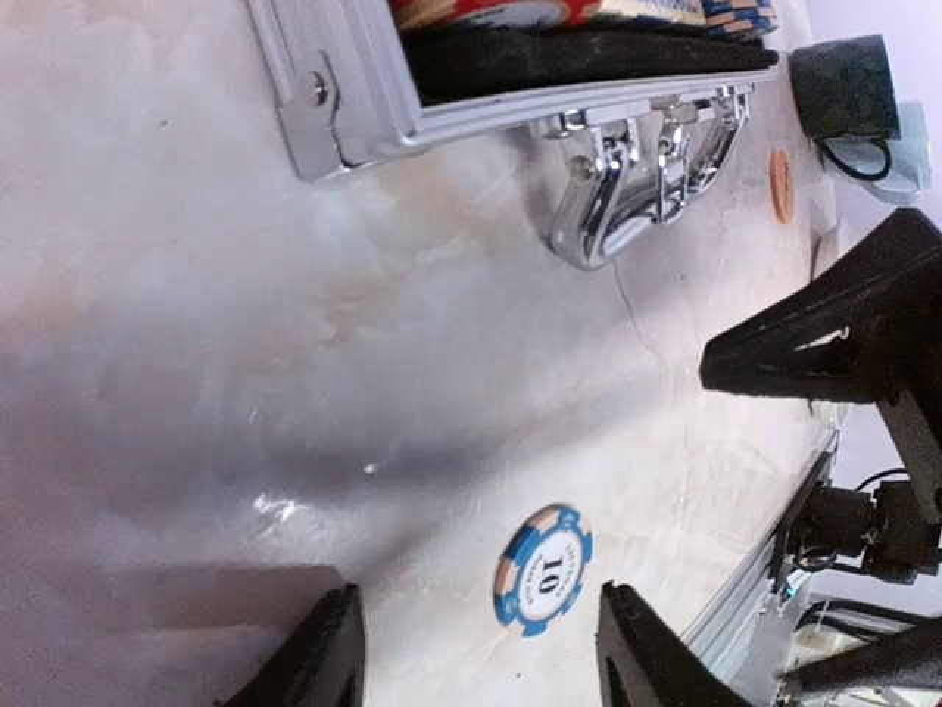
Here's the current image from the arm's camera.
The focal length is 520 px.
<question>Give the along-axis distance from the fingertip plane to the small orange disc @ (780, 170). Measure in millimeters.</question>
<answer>Approx. 233 millimeters.</answer>
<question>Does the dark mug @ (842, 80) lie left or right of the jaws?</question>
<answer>Right.</answer>
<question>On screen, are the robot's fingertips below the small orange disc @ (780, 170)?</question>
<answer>Yes.</answer>
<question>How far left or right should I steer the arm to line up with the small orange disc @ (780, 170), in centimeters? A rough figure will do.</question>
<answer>19 centimeters right.</answer>
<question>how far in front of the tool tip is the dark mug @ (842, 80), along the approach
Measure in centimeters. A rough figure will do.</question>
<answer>Approx. 29 centimeters.</answer>
